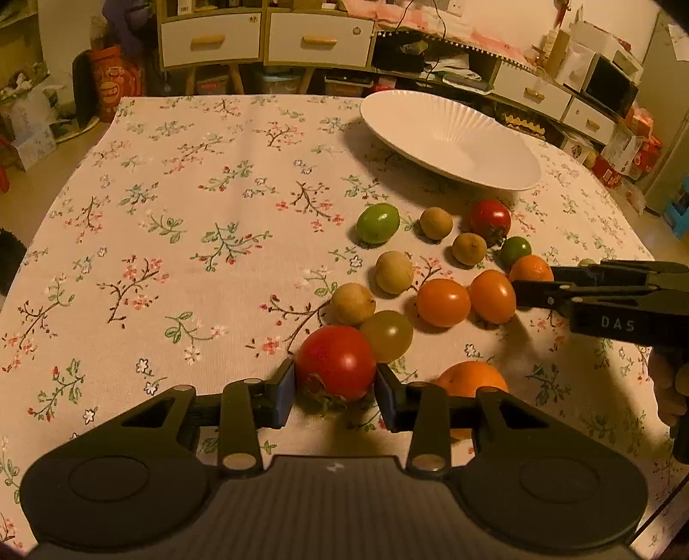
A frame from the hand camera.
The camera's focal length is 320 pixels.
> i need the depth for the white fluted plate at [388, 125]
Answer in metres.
0.314m.
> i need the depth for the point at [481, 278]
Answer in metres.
0.207m.
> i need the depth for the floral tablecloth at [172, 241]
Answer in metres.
0.212m.
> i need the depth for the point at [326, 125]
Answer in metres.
0.337m.
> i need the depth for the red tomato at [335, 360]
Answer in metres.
0.137m.
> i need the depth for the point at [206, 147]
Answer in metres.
0.283m.
